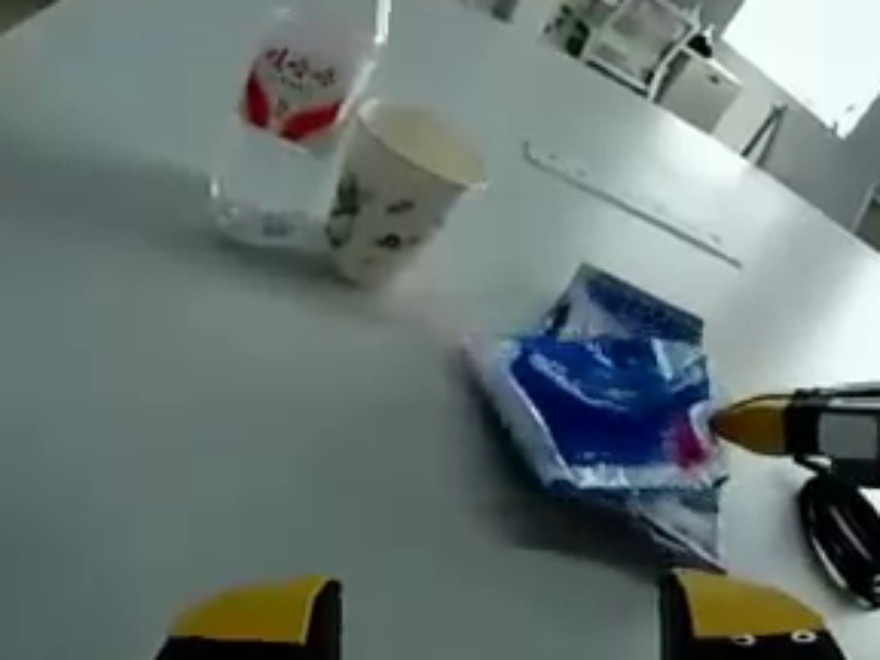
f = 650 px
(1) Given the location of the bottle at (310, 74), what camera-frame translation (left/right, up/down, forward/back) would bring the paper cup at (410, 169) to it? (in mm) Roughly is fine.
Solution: left by 41, up by 38, back by 26
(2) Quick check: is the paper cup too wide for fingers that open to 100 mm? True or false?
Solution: False
